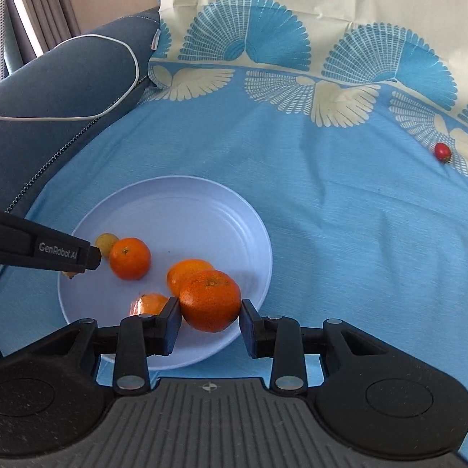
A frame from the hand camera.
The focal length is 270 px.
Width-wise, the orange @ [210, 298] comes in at 3cm.
